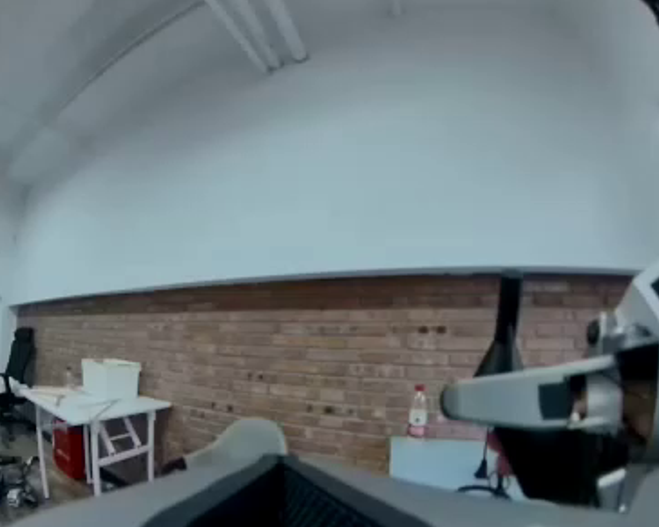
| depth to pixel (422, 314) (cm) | 112.7 |
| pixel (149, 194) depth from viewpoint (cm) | 155.3 |
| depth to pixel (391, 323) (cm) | 114.2 |
